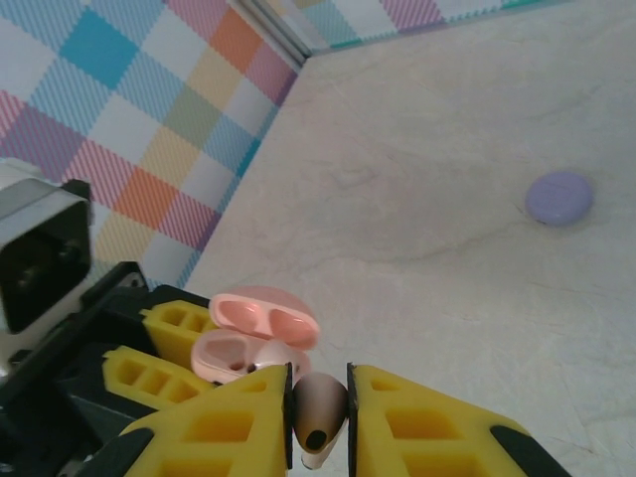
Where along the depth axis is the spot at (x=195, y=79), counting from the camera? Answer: around 28 inches
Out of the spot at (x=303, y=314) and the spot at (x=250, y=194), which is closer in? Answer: the spot at (x=303, y=314)
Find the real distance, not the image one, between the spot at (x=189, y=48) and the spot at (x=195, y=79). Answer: around 2 inches
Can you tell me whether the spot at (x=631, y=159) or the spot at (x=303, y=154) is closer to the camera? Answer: the spot at (x=631, y=159)
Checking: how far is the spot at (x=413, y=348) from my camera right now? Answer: around 15 inches
